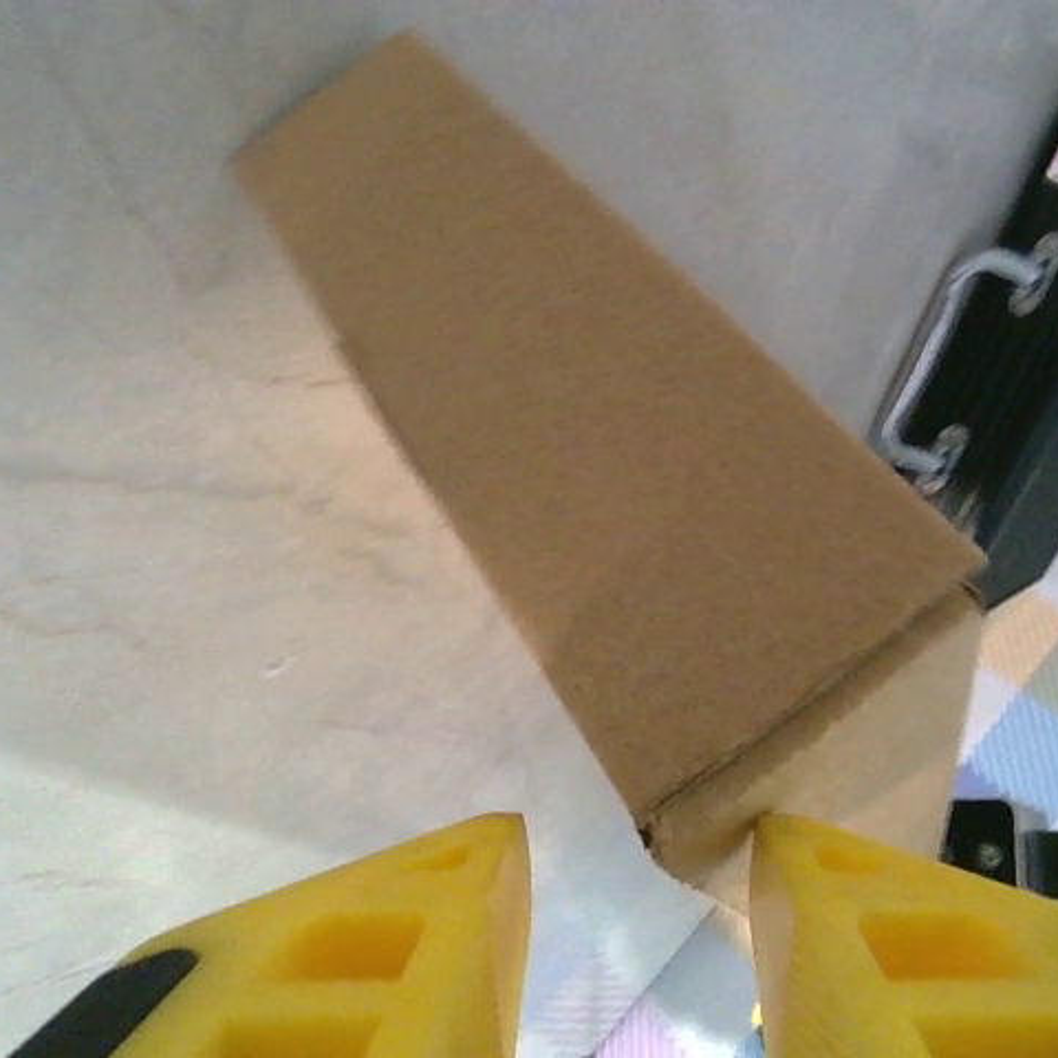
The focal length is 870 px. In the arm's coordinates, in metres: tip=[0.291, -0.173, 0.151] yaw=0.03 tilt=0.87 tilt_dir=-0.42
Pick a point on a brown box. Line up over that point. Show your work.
Brown box: at (741, 605)
Going straight down, the gripper lands at: (109, 376)
Gap right in the image: about 0.021 m
Gap up in the image: about 0.020 m (measured in the arm's xy plane; from this camera angle, the point appears below the landing spot)
Image right, in the arm's axes = (cos(yaw), sin(yaw)) = (cos(0.03), sin(0.03)) = (1.000, 0.030)
Image up, in the arm's axes = (-sin(yaw), cos(yaw)) = (-0.030, 1.000)
Move = gap right * image right + gap up * image up = 0.021 * (1.000, 0.030) + 0.020 * (-0.030, 1.000) = (0.020, 0.021) m
Goal = tip + move = (0.291, -0.173) + (0.020, 0.021) = (0.311, -0.152) m
Length of the move = sqrt(0.020^2 + 0.021^2) = 0.029 m
Lined up to begin with (within 0.02 m)? 0.029 >= 0.02, so no
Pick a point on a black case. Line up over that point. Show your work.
Black case: at (1050, 386)
Going straight down, the gripper lands at: (109, 376)
Gap right in the image: about 0.334 m
Gap up in the image: about -0.144 m
Image right, in the arm's axes = (cos(yaw), sin(yaw)) = (cos(0.03), sin(0.03)) = (1.000, 0.030)
Image up, in the arm's axes = (-sin(yaw), cos(yaw)) = (-0.030, 1.000)
Move = gap right * image right + gap up * image up = 0.334 * (1.000, 0.030) + (-0.144) * (-0.030, 1.000) = (0.338, -0.134) m
Goal = tip + move = (0.291, -0.173) + (0.338, -0.134) = (0.629, -0.307) m
Length of the move = sqrt(0.338^2 + (-0.134)^2) = 0.364 m
Lined up to begin with (within 0.02 m)? 0.364 >= 0.02, so no
